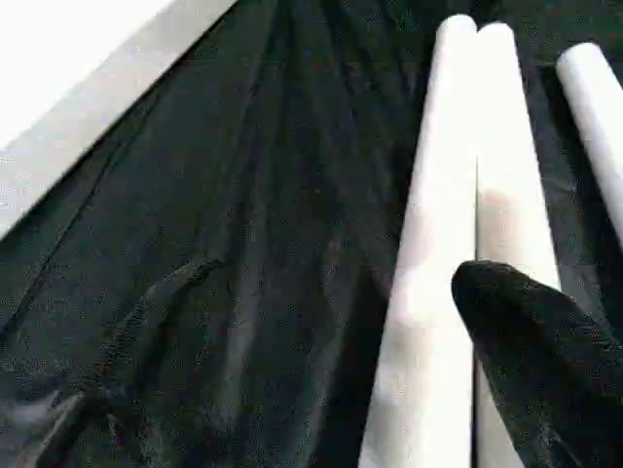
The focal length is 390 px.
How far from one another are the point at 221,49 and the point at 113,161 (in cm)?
12.2

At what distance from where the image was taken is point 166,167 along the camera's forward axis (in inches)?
8.98

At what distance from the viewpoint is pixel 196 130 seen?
244mm

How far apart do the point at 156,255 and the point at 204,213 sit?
35 mm

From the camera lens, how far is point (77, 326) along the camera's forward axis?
0.180 meters

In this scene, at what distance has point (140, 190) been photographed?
0.717 feet

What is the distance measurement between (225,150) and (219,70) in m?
0.075

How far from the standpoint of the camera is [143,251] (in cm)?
20.1

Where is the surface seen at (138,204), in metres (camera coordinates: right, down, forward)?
(-0.096, -0.017, 0.214)

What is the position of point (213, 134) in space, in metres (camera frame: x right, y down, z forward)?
(-0.063, -0.063, 0.244)

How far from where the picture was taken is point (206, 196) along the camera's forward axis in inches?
8.68

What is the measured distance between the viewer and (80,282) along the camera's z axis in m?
0.190

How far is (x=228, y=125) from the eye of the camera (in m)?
0.249

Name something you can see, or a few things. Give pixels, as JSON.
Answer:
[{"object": "loose legs", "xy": [458, 224]}]

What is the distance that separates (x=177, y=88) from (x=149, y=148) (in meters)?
0.055
